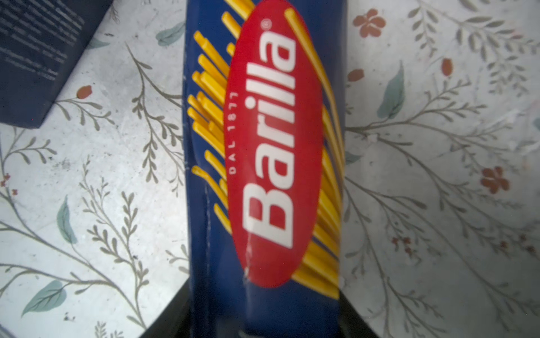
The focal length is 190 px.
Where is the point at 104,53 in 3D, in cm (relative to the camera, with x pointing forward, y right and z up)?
(12.2, -10.1, 6.7)

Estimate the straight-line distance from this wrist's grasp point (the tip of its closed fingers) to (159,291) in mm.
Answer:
66

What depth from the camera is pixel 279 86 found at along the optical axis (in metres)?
0.062

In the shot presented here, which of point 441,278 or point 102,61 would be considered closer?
point 441,278

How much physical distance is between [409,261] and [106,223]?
179 mm

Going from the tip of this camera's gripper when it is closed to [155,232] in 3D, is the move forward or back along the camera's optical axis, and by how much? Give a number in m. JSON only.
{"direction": "forward", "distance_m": 0.021}

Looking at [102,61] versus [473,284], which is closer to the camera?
[473,284]

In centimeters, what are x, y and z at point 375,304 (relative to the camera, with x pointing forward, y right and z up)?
(10.4, 6.4, -7.2)

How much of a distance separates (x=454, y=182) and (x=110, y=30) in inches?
8.76

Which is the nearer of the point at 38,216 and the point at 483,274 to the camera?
the point at 483,274

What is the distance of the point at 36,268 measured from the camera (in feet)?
0.396

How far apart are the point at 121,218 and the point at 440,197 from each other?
18.6 cm

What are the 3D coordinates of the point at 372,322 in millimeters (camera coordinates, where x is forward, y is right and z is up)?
(104, 62, -81)

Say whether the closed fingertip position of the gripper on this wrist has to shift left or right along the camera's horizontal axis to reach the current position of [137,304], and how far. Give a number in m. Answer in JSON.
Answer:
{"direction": "left", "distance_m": 0.073}

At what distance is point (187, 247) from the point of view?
0.373 ft

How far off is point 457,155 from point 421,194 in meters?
0.028

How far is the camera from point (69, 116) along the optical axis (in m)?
0.122

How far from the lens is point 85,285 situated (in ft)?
0.386

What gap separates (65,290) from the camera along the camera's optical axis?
11.9 centimetres

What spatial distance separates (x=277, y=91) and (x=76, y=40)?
13.6cm

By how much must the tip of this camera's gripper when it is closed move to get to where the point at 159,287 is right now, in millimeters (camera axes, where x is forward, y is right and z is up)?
(19, -59, -19)

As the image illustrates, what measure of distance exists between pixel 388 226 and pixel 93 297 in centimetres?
18.1

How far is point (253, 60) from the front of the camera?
0.208ft

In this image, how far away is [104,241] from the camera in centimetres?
11.8

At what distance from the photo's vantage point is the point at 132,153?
0.118 meters
